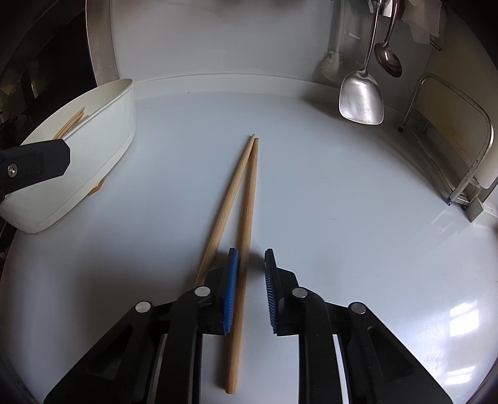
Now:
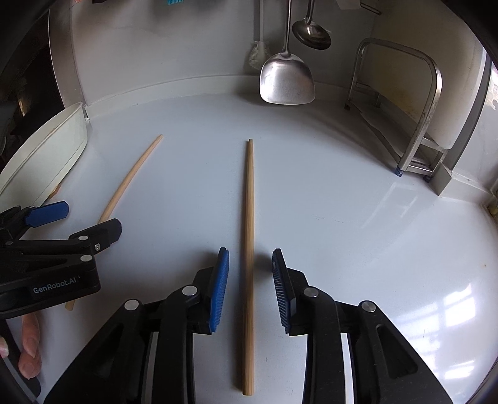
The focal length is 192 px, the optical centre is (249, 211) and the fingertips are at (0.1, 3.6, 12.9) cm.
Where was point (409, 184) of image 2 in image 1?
[449, 211]
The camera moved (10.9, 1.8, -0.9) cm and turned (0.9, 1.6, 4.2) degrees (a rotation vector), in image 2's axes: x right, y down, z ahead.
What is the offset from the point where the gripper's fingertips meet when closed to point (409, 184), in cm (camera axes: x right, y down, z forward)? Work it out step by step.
In image 1: (449, 211)
Lens distortion: too large to triangulate
Estimated depth ≈ 18.7 cm
Right of the camera ≈ 21.1 cm
Down from the camera ≈ -3.5 cm
Offset = (right, down, depth) - fingertips = (21.1, -3.5, 18.7) - (0.1, 3.6, 12.9) = (21.0, -7.1, 5.8) cm
Would closing now pinch that exact spot? no
